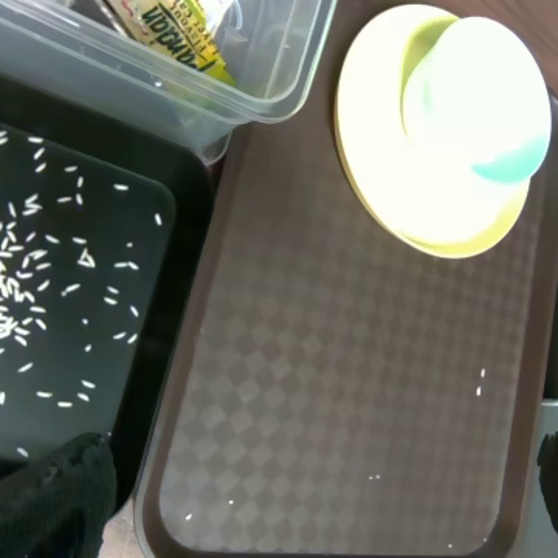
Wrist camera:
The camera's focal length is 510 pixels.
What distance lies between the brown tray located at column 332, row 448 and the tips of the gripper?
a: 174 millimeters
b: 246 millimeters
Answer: b
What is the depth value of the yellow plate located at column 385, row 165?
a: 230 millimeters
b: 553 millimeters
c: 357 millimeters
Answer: c
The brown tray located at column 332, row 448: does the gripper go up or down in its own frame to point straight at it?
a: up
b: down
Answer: b
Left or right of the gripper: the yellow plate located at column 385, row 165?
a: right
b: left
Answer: a
